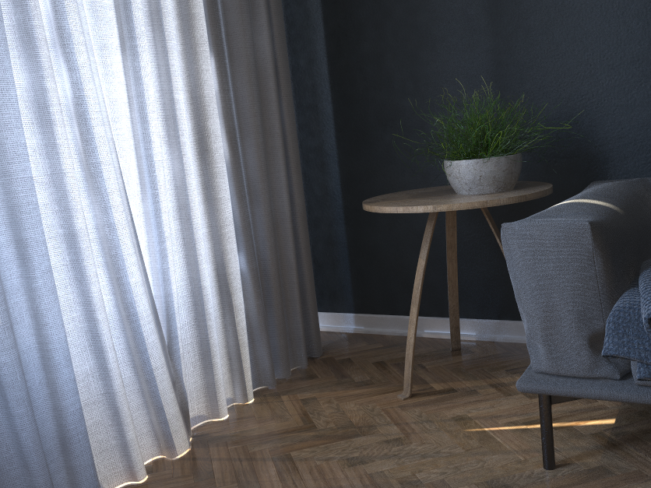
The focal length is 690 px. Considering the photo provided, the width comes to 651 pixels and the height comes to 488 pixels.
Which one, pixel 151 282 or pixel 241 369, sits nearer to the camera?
pixel 151 282

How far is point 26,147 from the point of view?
61.1 inches

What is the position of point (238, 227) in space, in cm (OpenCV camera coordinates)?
(-28, -5, 225)

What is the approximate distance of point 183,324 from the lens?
6.81 feet

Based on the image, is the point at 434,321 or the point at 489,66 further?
the point at 434,321

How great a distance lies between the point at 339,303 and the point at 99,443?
4.55 feet

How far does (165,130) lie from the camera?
2.01 meters

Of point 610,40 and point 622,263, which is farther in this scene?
point 610,40

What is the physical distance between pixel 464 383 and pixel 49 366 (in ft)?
4.13

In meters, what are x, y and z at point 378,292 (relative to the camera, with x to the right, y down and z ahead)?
(0.22, 0.20, 2.84)

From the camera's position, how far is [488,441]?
5.93ft

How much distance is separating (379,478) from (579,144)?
4.37ft

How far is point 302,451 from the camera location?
187 centimetres

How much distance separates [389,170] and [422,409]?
1017mm

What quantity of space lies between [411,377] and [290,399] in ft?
1.33

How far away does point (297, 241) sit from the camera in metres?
2.56

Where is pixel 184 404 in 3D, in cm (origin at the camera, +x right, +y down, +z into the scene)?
(-41, 46, 200)

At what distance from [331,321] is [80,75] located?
1.63m

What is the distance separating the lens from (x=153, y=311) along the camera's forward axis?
1902 millimetres

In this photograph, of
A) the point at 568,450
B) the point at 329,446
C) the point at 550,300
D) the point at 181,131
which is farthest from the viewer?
the point at 181,131

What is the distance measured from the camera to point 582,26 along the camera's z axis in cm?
226

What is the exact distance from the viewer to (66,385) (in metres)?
1.63

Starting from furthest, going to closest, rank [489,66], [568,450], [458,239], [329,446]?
1. [458,239]
2. [489,66]
3. [329,446]
4. [568,450]
